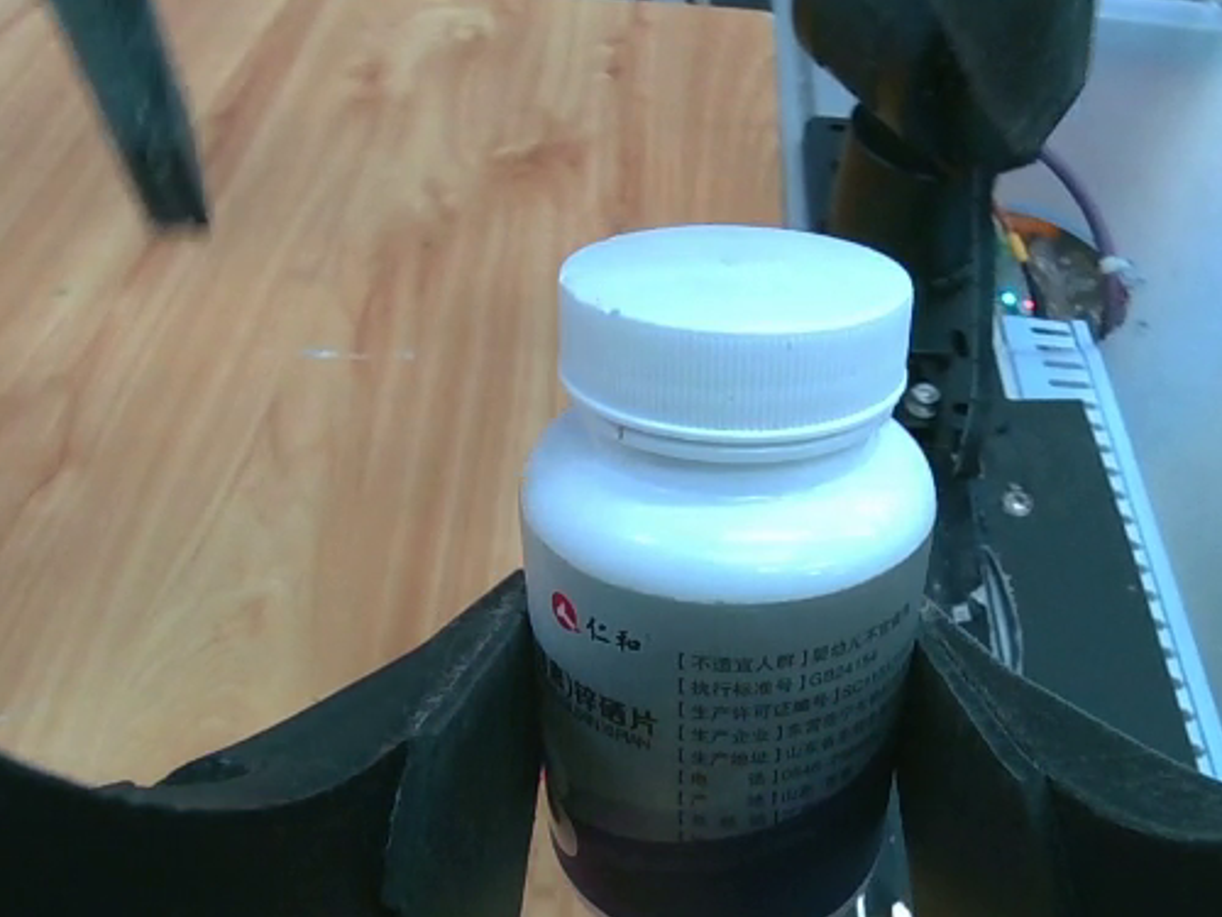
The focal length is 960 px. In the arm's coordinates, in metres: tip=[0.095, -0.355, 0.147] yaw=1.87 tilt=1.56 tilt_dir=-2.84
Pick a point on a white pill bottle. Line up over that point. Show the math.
White pill bottle: at (731, 495)
Spot straight below the gripper: (724, 604)
Gap right in the picture ~ -0.002 m
Gap up in the picture ~ -0.020 m (measured in the arm's xy plane; from this camera angle, the point appears above the landing spot)
Picture right, in the arm's axes = (cos(yaw), sin(yaw)) = (cos(1.87), sin(1.87)) = (-0.295, 0.956)
Picture up, in the arm's axes = (-sin(yaw), cos(yaw)) = (-0.956, -0.295)
Move = gap right * picture right + gap up * picture up = -0.002 * (-0.295, 0.956) + (-0.020) * (-0.956, -0.295) = (0.020, 0.004) m
Goal = tip + move = (0.095, -0.355) + (0.020, 0.004) = (0.115, -0.351) m
Distance to move = sqrt(0.020**2 + 0.004**2) = 0.02040 m
Already lined up (within 0.02 m)? 0.02040 >= 0.02, so no
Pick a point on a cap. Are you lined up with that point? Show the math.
Cap: at (705, 331)
Spot straight below the gripper: (724, 604)
Gap right in the picture ~ -0.006 m
Gap up in the picture ~ -0.013 m (measured in the arm's xy plane; from this camera angle, the point appears above the landing spot)
Picture right, in the arm's axes = (cos(yaw), sin(yaw)) = (cos(1.87), sin(1.87)) = (-0.295, 0.956)
Picture up, in the arm's axes = (-sin(yaw), cos(yaw)) = (-0.956, -0.295)
Move = gap right * picture right + gap up * picture up = -0.006 * (-0.295, 0.956) + (-0.013) * (-0.956, -0.295) = (0.014, -0.002) m
Goal = tip + move = (0.095, -0.355) + (0.014, -0.002) = (0.109, -0.357) m
Distance to move = sqrt(0.014**2 + (-0.002)**2) = 0.014 m
Lined up (within 0.02 m)? 0.014 < 0.02, so yes
